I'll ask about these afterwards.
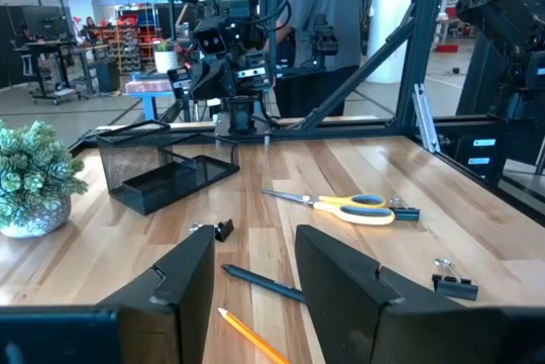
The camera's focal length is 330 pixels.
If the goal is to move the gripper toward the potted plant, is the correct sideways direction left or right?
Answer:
left
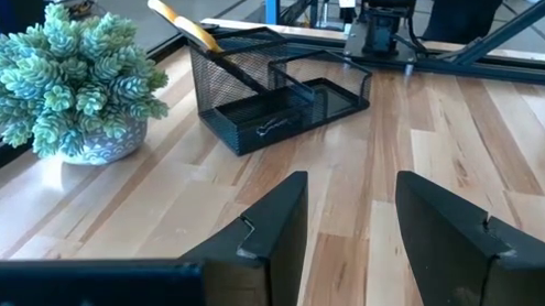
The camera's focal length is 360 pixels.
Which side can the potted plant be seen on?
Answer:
left
